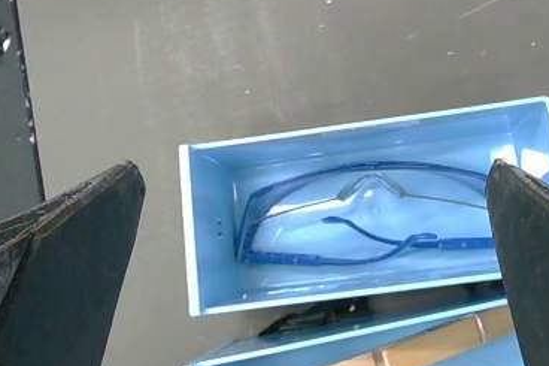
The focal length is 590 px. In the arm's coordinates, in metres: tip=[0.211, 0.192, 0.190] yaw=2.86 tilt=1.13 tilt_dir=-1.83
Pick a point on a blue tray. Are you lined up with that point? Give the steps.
Blue tray: pixel (469, 138)
Where the gripper would land if it went straight down: (333, 216)
Error right in the picture ≈ 0.073 m
Error up in the picture ≈ 0.043 m
Picture right, in the arm's axes = (cos(yaw), sin(yaw)) = (cos(2.86), sin(2.86)) = (-0.961, 0.278)
Picture up, in the arm's axes = (-sin(yaw), cos(yaw)) = (-0.278, -0.961)
Move = error right × picture right + error up × picture up = 0.073 × (-0.961, 0.278) + 0.043 × (-0.278, -0.961) = (-0.082, -0.021) m
Goal = tip + move = (0.211, 0.192) + (-0.082, -0.021) = (0.129, 0.171) m
Distance to move = √((-0.082)² + (-0.021)²) = 0.085 m
Lined up (within 0.02 m)? 0.085 ≥ 0.02, so no
